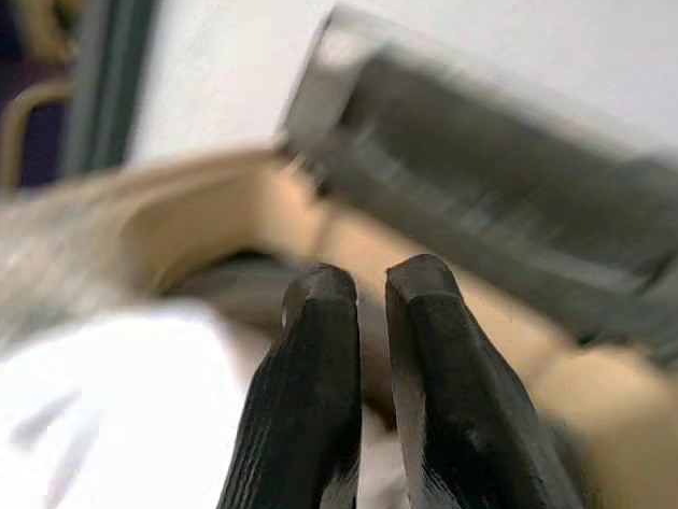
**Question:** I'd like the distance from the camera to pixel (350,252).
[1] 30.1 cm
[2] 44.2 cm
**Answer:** 2

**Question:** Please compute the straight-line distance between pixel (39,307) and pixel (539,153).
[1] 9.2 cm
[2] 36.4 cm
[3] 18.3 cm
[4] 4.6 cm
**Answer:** 2

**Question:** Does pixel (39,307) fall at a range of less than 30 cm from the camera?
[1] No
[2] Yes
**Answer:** 2

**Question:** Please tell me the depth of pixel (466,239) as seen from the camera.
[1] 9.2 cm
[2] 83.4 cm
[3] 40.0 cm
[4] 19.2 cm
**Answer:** 3

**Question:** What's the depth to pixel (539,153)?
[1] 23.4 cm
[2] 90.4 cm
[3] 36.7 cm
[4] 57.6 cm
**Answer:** 3

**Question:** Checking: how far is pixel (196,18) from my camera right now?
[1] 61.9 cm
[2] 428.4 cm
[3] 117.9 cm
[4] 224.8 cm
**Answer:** 1

